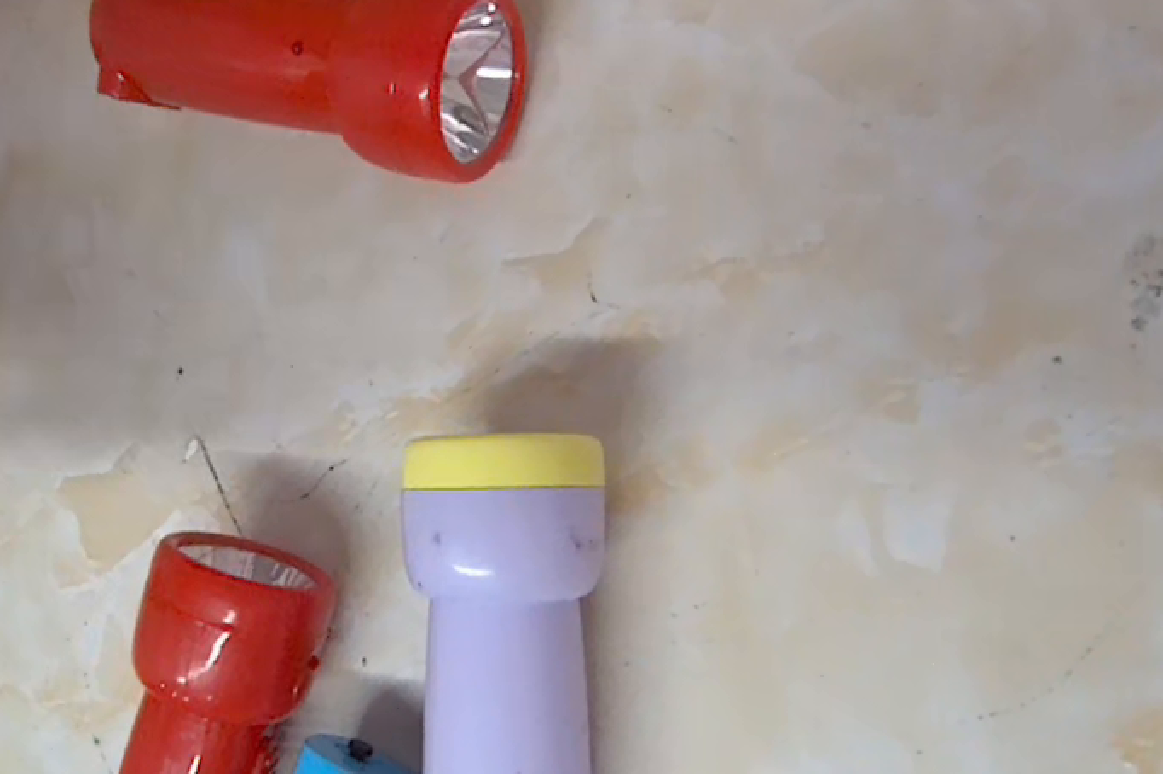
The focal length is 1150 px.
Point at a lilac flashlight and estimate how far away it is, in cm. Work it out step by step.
Pixel: (495, 500)
Edge pixels: (425, 745), (589, 745)
Span in the image = 589 − 425 = 164 px
Physical span ≈ 3.6 cm
Depth = focal length × physical span / span in the image = 1150 × 3.6 / 164 = 25.2 cm
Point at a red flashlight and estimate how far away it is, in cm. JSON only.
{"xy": [393, 58], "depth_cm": 26.6}
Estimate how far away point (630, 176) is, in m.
0.284
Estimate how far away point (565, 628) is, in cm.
24.8
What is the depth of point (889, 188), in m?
0.259
